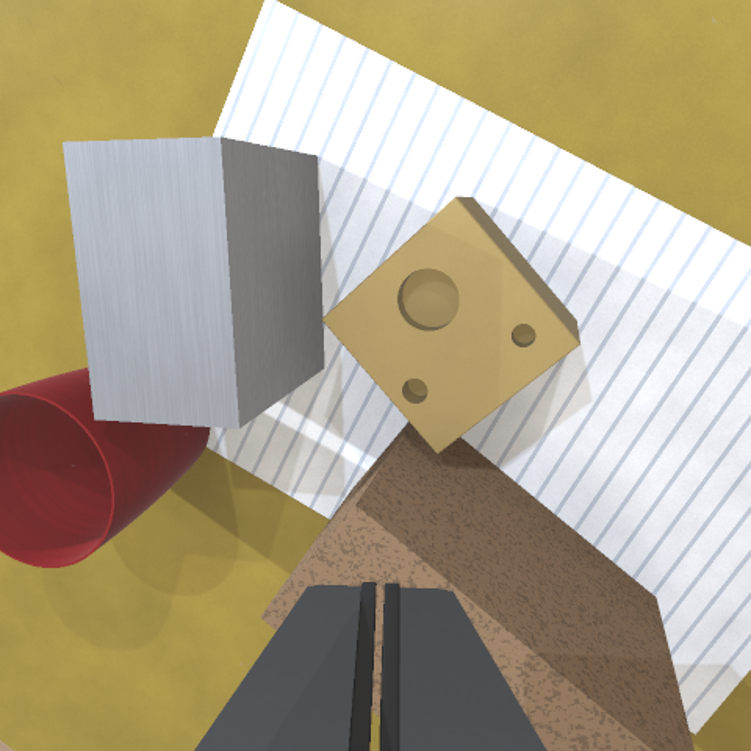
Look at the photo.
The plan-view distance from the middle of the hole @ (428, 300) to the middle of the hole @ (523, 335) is 3.8 centimeters.
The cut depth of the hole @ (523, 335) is 0.9 centimeters.
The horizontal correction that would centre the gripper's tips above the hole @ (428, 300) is 3.0 centimeters.
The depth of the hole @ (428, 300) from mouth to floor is 0.9 centimeters.
